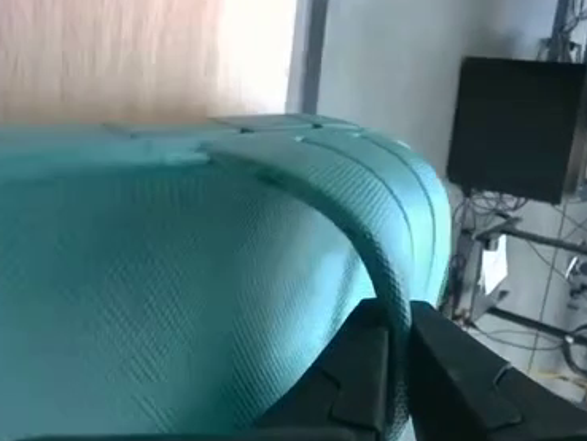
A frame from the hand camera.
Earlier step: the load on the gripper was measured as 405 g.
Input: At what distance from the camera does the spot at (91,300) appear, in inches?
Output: 4.1 inches
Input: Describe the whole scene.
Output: A teal, textured plastic container fills much of the close-up view, with black gripper fingers at its edge. A light wood surface is at the top left. In the background on the right are a dark screen, tangled cables and a pale tiled floor.
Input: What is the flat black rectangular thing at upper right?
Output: It looks like a monitor or screen
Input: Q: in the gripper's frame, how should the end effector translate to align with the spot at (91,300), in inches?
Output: Left by 2.5 inches, then up by 0.2 inches
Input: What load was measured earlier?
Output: 405 g
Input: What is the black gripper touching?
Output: The rim of the teal container
